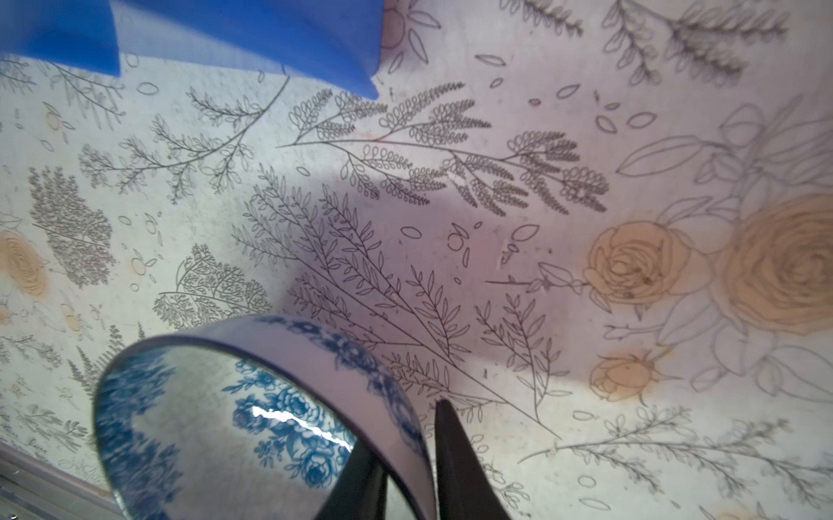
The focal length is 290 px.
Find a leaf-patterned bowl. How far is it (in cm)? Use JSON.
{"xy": [235, 408], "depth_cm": 12.8}
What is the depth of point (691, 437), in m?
0.103
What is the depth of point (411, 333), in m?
0.121
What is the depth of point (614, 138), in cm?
8.5
